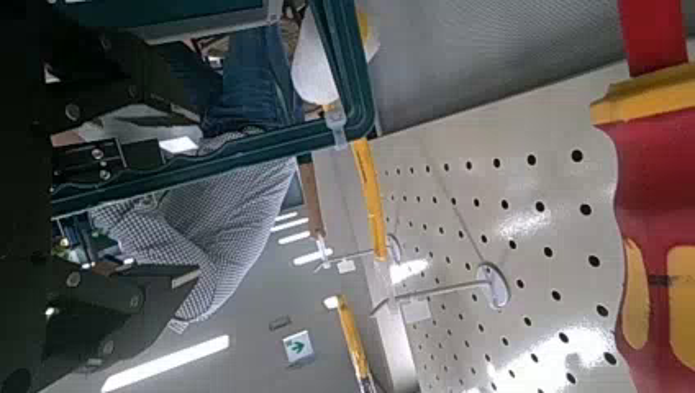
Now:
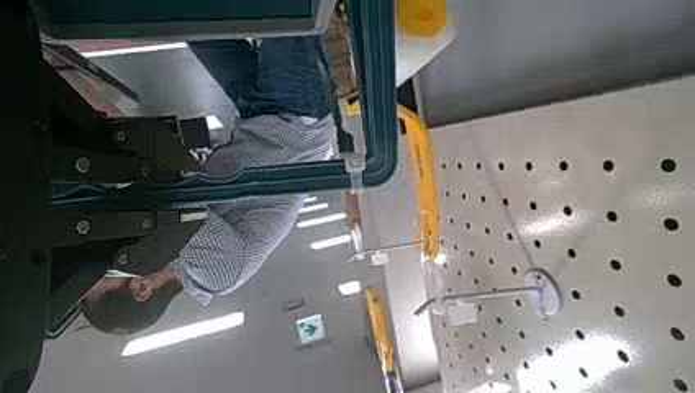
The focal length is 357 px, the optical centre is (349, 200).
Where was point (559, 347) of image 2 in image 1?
[513, 336]
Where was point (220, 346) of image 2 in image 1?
[205, 372]
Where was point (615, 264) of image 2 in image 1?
[548, 251]
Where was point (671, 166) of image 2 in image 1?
[579, 156]
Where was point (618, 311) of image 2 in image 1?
[555, 296]
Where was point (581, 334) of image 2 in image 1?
[528, 321]
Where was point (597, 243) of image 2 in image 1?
[531, 233]
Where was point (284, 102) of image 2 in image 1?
[251, 116]
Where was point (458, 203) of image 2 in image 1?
[414, 207]
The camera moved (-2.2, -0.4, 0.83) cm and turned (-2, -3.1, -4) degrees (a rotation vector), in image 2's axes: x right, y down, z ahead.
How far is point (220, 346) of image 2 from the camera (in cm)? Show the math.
Same point in image 1: (205, 372)
Lens distortion: small
Corrected for the turn = (205, 372) rotated by (2, 3.1, 4) degrees = (218, 344)
Shift in x = 218 - 220 = -2 px, too small to triangulate
Estimated depth ~ 349.7 cm
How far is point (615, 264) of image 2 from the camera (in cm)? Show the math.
Same point in image 1: (548, 251)
Lens distortion: small
Corrected for the turn = (548, 251) rotated by (2, 3.1, 4) degrees = (569, 255)
Shift in x = 569 - 615 = -46 px
Pixels from centre = 569 - 349 = 220 px
Depth = (focal length * move right - pixels from centre * move ahead) / shift = (357 * (-2.2) - 220 * 0.83) / (-46) = (-785.4 - 182.6) / (-46) = -968 / (-46) = 21.0 cm
